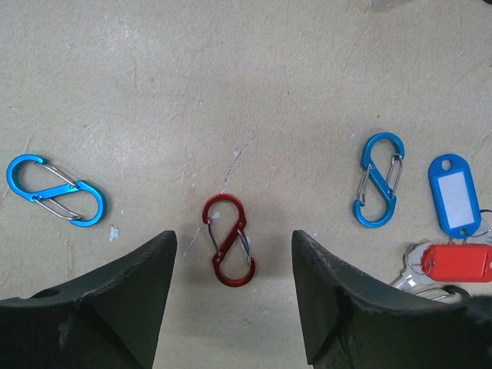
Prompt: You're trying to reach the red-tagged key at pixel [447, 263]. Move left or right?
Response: right

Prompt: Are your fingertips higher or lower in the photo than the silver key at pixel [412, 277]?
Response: higher

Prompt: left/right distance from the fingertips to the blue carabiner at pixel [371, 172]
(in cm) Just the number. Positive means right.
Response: 7.4

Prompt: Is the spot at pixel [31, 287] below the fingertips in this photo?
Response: yes

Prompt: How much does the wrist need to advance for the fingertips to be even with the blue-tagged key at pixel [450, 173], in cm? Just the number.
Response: 3.4

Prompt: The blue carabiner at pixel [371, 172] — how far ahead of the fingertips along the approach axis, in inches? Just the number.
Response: 1.3

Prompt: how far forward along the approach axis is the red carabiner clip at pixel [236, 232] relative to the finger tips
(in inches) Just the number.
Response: 0.4

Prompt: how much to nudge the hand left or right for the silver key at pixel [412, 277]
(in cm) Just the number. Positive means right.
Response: 10.2

